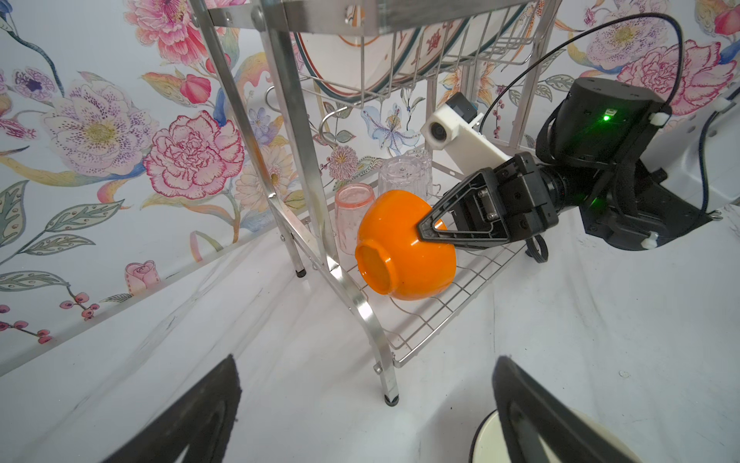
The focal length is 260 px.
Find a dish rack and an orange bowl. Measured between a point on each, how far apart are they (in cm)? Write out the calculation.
Dish rack: at (301, 16), depth ≈ 12.0 cm
Orange bowl: at (407, 267), depth ≈ 23.8 cm
Gap in the image plane ≈ 14.3 cm
Depth gap = 23.8 - 12.0 = 11.8 cm
Straight-line distance = √(gap in the image plane² + depth gap²) = √(14.3² + 11.8²) = 18.5 cm
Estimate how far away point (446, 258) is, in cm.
24.1
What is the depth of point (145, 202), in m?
0.427
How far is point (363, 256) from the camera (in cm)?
26.7
